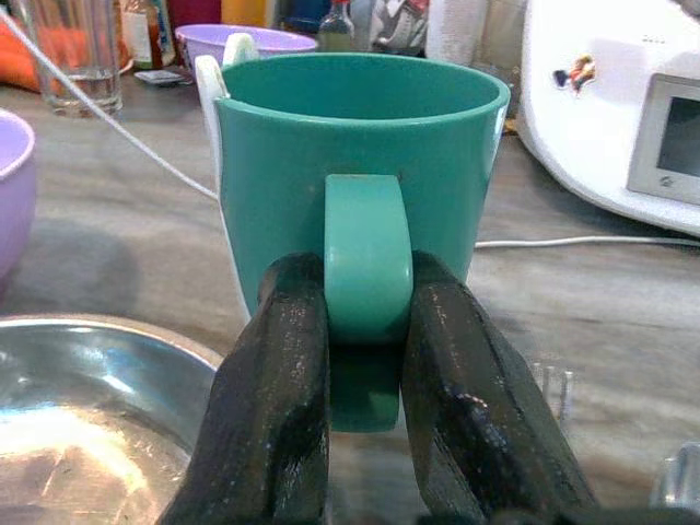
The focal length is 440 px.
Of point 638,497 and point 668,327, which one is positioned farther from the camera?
point 668,327

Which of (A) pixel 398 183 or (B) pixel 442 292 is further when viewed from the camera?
(A) pixel 398 183

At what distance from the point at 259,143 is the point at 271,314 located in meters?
0.044

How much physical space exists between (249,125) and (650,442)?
0.554 feet

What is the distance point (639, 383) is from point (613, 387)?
1.3cm

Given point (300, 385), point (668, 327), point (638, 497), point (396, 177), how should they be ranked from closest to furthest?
point (300, 385)
point (396, 177)
point (638, 497)
point (668, 327)

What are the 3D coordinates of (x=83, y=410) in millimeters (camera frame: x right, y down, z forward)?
(-84, 48, 139)

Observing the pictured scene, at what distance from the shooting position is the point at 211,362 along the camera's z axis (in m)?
0.141

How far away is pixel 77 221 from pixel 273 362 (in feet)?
0.787

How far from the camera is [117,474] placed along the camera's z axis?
0.128 meters

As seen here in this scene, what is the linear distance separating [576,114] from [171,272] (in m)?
0.269

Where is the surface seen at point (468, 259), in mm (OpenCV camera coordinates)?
(39, 1, 148)

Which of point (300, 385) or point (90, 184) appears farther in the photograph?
point (90, 184)

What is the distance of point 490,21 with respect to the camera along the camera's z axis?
0.485m

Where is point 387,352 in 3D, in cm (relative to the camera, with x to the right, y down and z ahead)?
(0.7, 1.7, 8.0)

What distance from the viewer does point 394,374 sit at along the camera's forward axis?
0.268 feet

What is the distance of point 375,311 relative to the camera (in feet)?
0.236

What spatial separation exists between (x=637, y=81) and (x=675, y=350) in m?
0.182

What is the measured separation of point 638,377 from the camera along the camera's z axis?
18.3cm

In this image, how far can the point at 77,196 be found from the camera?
0.273 m

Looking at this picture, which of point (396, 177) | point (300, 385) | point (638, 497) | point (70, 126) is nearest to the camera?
point (300, 385)

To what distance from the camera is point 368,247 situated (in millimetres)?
75

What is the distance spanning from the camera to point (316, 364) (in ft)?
0.197
